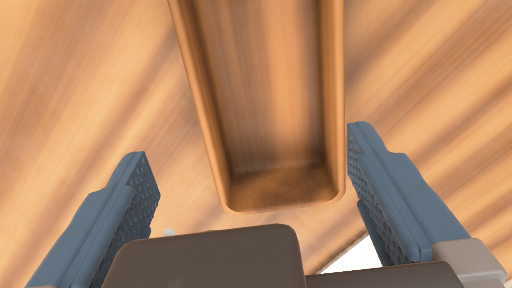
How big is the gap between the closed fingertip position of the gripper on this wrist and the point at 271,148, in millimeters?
110

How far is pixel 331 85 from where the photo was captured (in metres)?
0.199

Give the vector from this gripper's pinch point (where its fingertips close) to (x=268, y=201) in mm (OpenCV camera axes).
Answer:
(13, 34, 81)

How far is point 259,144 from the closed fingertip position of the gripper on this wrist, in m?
0.107

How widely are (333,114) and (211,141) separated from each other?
79mm

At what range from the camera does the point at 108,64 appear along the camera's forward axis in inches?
9.25

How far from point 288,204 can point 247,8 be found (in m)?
0.137

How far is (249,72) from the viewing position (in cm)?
23.5

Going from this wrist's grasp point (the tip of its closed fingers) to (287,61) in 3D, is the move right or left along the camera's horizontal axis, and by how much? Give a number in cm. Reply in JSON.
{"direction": "right", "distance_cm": 2.6}

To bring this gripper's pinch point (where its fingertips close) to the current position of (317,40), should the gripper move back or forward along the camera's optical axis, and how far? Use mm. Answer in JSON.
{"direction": "forward", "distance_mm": 63}

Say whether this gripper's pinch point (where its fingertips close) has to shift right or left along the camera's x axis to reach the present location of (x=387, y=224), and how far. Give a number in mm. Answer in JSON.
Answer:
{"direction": "right", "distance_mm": 48}

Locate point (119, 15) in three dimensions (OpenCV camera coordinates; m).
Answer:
(-0.092, -0.087, 0.219)

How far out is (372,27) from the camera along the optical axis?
22.6cm

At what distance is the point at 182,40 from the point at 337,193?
14.4cm

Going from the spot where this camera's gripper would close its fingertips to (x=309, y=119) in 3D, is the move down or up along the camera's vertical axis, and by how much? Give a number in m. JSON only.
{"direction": "up", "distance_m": 0.028}

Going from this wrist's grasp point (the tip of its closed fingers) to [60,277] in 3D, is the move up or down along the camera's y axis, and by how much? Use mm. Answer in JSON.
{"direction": "down", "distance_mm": 30}

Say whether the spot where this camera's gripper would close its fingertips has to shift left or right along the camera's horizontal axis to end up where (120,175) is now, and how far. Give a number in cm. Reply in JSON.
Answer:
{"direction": "left", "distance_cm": 5.3}

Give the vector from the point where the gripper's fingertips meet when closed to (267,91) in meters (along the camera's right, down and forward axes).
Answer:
(0.012, -0.048, 0.084)

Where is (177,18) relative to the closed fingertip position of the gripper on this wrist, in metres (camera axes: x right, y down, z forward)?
(-0.037, -0.074, 0.011)

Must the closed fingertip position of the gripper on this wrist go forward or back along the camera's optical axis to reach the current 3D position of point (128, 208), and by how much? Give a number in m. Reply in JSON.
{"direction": "back", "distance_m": 0.028}
